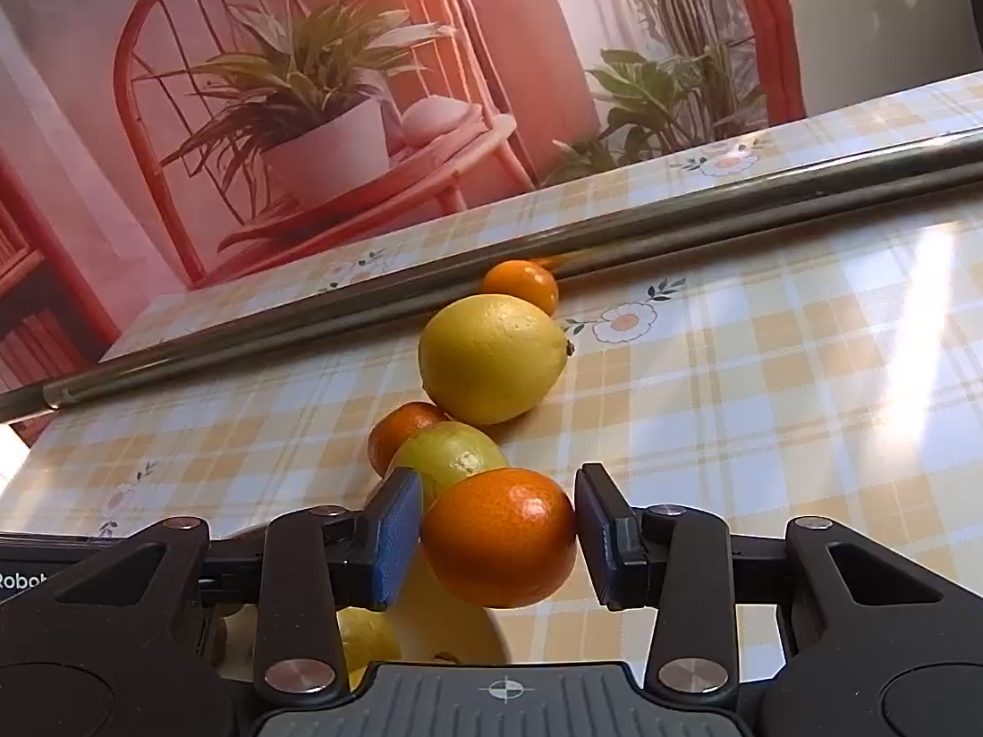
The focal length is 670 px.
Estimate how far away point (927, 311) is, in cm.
23.9
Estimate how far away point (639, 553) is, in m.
0.097
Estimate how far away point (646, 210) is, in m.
0.339
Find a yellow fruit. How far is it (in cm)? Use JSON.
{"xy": [446, 451], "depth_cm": 22.9}
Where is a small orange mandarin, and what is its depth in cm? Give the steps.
Pixel: (516, 274)
Opposite edges: (489, 271), (558, 294)
Size in pixels = sqrt((558 - 489)^2 + (294 - 271)^2) = 73 px
True size: about 3.7 cm
Distance = focal length * true size / size in pixels = 670 * 3.7 / 73 = 34.0 cm
